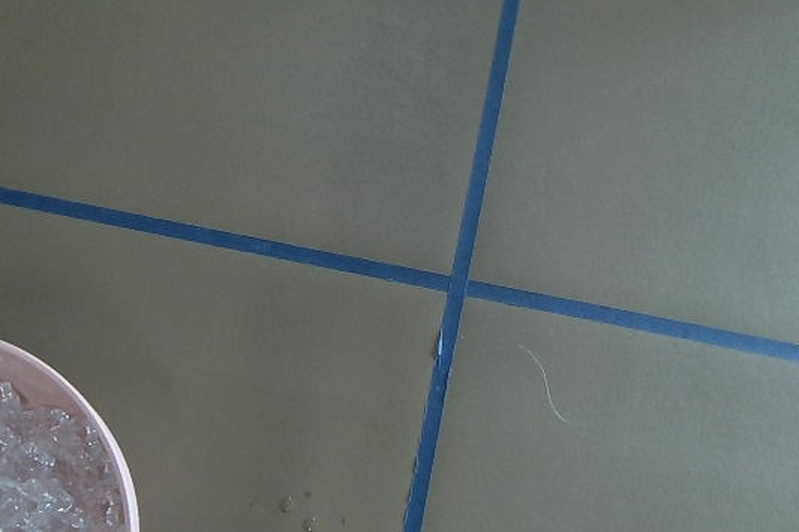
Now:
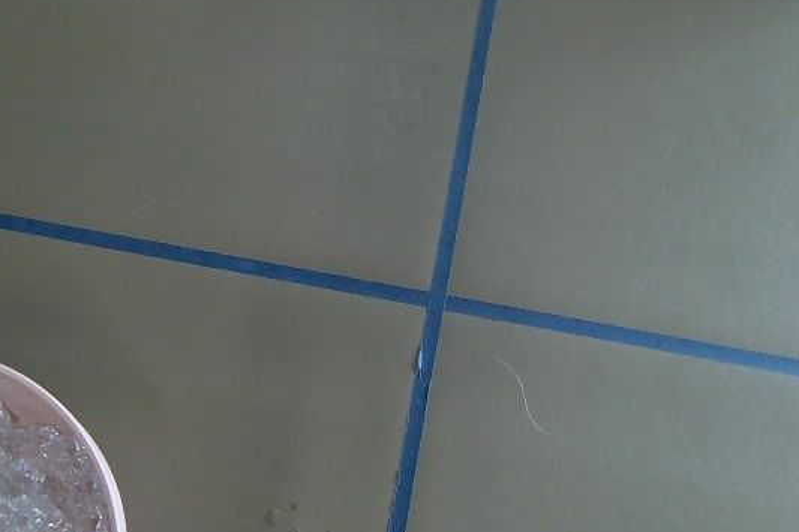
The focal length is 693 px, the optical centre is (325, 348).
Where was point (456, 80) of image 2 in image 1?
[481, 56]
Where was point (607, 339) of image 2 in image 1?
[634, 327]
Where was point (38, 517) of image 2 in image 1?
[47, 502]
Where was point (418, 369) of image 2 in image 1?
[438, 355]
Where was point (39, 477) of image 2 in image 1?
[49, 461]
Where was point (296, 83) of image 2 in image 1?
[315, 57]
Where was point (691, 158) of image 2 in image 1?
[724, 141]
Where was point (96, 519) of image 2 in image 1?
[107, 504]
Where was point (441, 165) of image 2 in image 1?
[465, 145]
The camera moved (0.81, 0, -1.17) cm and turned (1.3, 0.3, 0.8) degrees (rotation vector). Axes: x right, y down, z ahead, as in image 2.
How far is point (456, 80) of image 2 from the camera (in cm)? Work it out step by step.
In image 1: (481, 56)
Lens distortion: small
Without the rotation = (481, 56) rotated by (-1.3, -0.3, -0.8) degrees = (472, 73)
Disparity in x = 472 - 456 = 16 px
Pixels from centre = 472 - 325 = 147 px
Depth = (focal length · move right - pixels from centre · move ahead) / disparity = (693 · 0.81 - 147 · (-1.17)) / 16 = (561.33 - (-171.99)) / 16 = 733.32 / 16 = 45.8 cm
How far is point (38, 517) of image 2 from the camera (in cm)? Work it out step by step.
In image 1: (47, 502)
Lens distortion: small
Without the rotation = (47, 502) rotated by (-1.3, -0.3, -0.8) degrees = (44, 523)
Disparity in x = 44 - 38 = 6 px, too small to triangulate
Depth by eye ≈ 36.4 cm
